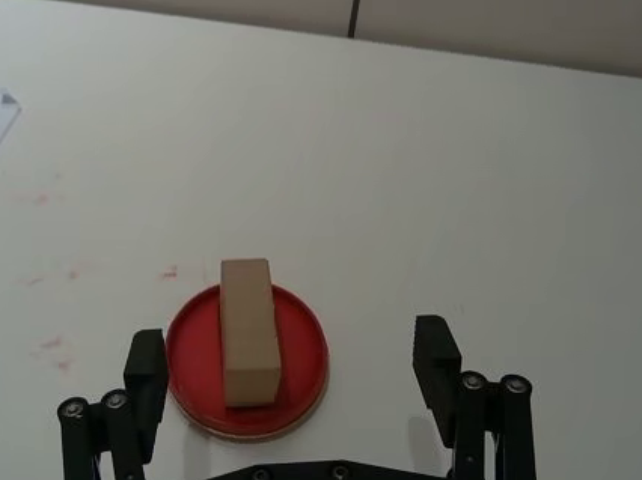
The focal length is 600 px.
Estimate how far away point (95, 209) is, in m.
0.303
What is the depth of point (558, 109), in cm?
37.5
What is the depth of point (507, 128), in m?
0.363
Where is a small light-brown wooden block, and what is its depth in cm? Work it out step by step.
Position in the image: (247, 312)
Edges: (246, 259), (253, 404)
Size in the image = √((253 − 246)² + (404 − 259)²) = 145 px
True size ≈ 5.4 cm
Distance = focal length × true size / size in the image = 600 × 5.4 / 145 = 22.3 cm
